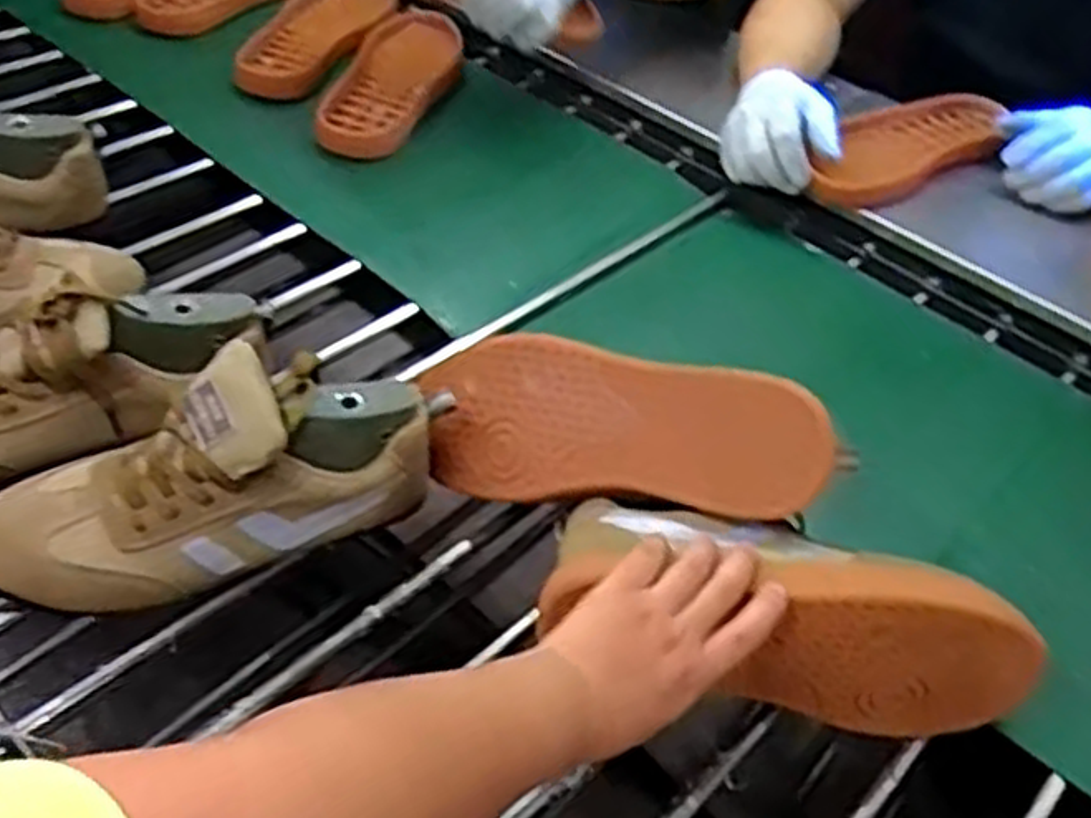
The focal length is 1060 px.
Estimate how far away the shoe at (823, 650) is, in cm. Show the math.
Opposite edges: (556, 563), (1037, 686)
True size parallel to the image plane ≈ 29.0 cm
Size in pixels = √((1037 − 556)² + (686 − 563)²) = 496 px
Depth = focal length × true size / size in pixels = 1060 × 29.0 / 496 = 62.0 cm
